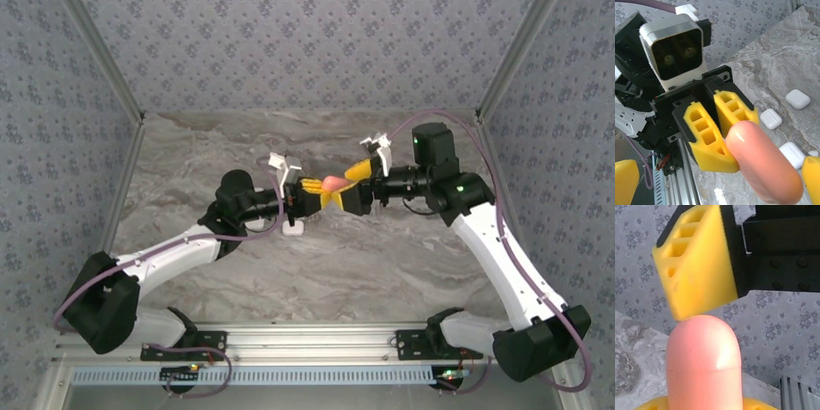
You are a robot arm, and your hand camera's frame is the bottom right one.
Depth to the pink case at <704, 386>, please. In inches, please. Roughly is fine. In camera coordinates, the pink case at <704, 386> has a depth of 3 inches.
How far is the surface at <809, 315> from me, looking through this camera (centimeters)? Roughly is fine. In camera coordinates, the surface at <809, 315> has a depth of 67 centimeters.
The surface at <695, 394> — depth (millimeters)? The surface at <695, 394> has a depth from the camera of 70 millimeters.
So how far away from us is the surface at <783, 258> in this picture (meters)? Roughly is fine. The surface at <783, 258> has a depth from the camera of 0.16 meters.
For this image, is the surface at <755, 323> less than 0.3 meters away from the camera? no
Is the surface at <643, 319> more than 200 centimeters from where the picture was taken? no
